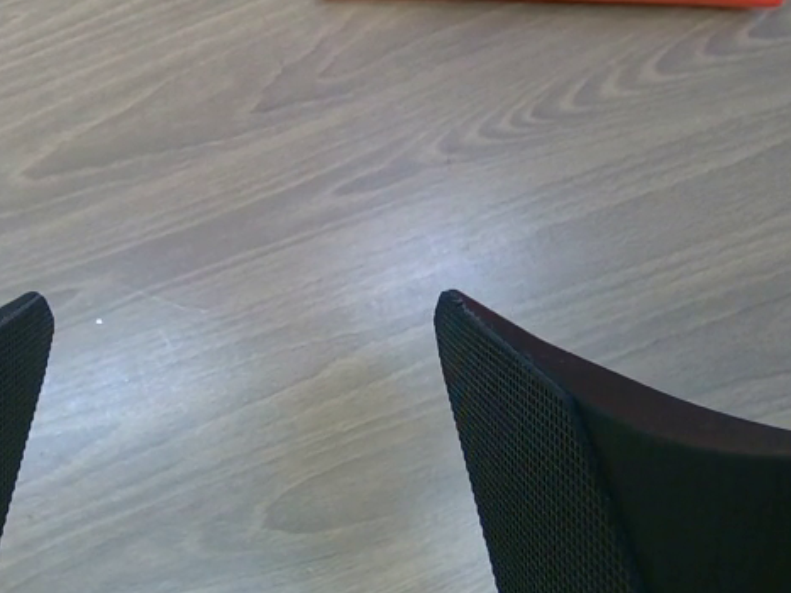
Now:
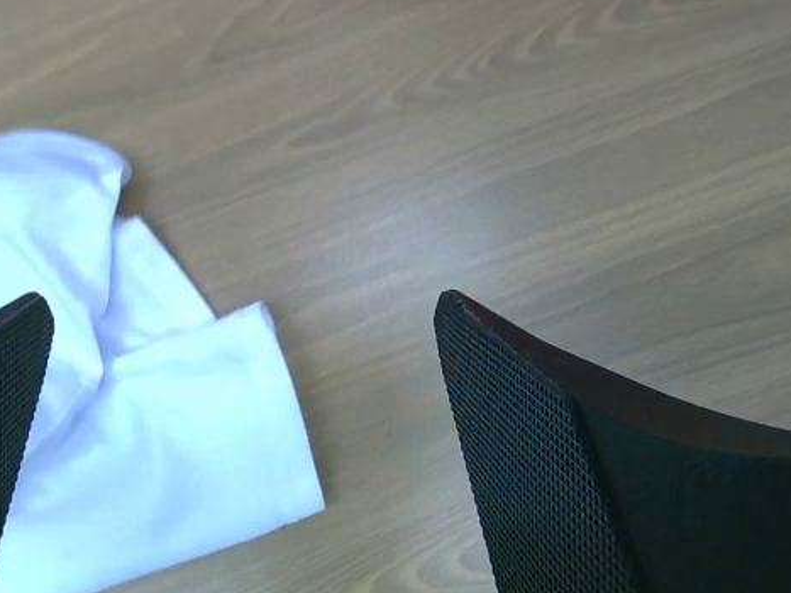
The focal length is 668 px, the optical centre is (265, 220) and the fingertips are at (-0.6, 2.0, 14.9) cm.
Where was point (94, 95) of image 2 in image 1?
[147, 143]
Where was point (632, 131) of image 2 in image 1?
[678, 181]
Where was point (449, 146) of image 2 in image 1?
[495, 194]
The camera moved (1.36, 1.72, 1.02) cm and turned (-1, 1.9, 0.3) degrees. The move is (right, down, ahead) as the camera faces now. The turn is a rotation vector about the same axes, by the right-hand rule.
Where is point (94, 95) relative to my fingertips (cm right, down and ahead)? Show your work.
In image 1: (147, 143)
Lens distortion: small
Corrected for the turn = (147, 143) rotated by (1, -1.9, -0.3) degrees = (123, 131)
Shift in y = 131 - 95 = 36 px
Pixels from centre = 131 - 220 = -89 px
Depth = (focal length * move down - pixels from centre * move ahead) / shift = (668 * 1.72 - (-89) * 1.02) / 36 = (1148.96 - (-90.78)) / 36 = 1239.74 / 36 = 34.4 cm
Right of the camera = (x - centre x) * depth / focal length = (94 - 265) * 34.4 / 668 = -8.8 cm
Down from the camera = (y - centre y) * depth / focal length = (95 - 220) * 34.4 / 668 = -6.4 cm
From the fingertips = (right, down, depth) - fingertips = (-8.8, -6.4, 34.4) - (-0.6, 2.0, 14.9) = (-8.2, -8.4, 19.5) cm
Between the fingers? no
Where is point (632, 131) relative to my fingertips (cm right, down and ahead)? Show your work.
In image 1: (678, 181)
Lens distortion: small
Corrected for the turn = (678, 181) rotated by (1, -1.9, -0.3) degrees = (648, 168)
Shift in y = 168 - 131 = 37 px
Pixels from centre = 168 - 220 = -52 px
Depth = (focal length * move down - pixels from centre * move ahead) / shift = (668 * 1.72 - (-52) * 1.02) / 37 = (1148.96 - (-53.04)) / 37 = 1202 / 37 = 32.5 cm
Right of the camera ~ 18.1 cm
Down from the camera ~ -4.4 cm
From the fingertips = (right, down, depth) - fingertips = (18.1, -4.4, 32.5) - (-0.6, 2.0, 14.9) = (18.7, -6.4, 17.6) cm
Between the fingers? no
